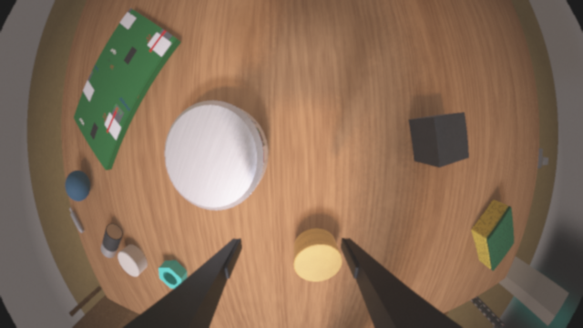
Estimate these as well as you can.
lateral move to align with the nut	5.3 in left
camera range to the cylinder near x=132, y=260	6.6 in
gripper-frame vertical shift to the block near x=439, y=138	2.3 in up
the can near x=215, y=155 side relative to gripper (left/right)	left
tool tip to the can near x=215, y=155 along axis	1.7 in
